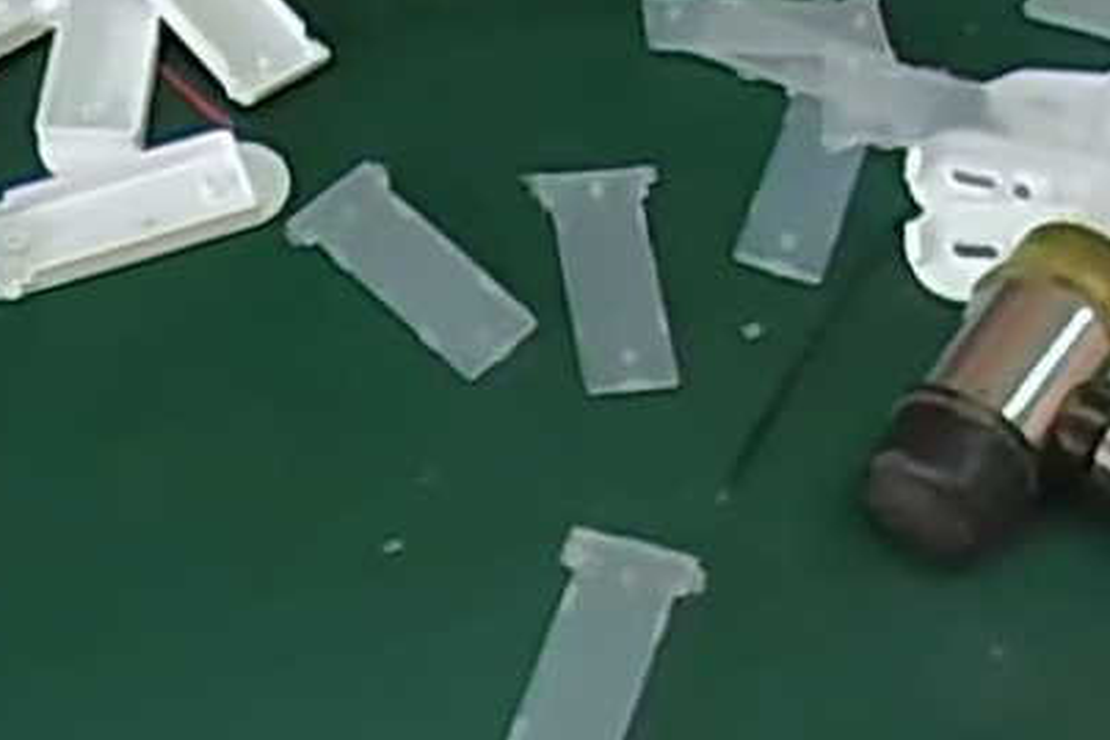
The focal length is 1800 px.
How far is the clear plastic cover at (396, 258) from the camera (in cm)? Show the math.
Edge pixels: (324, 189), (498, 363)
Physical span ≈ 4.4 cm
Span in pixels = √((498 - 324)² + (363 - 189)²) = 246 px
Distance = focal length · physical span / span in pixels = 1800 · 4.4 / 246 = 32.2 cm
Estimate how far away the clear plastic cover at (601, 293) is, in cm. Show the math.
Edge pixels: (589, 170), (615, 395)
Physical span ≈ 4.1 cm
Span in pixels = √((615 - 589)² + (395 - 170)²) = 226 px
Distance = focal length · physical span / span in pixels = 1800 · 4.1 / 226 = 32.7 cm
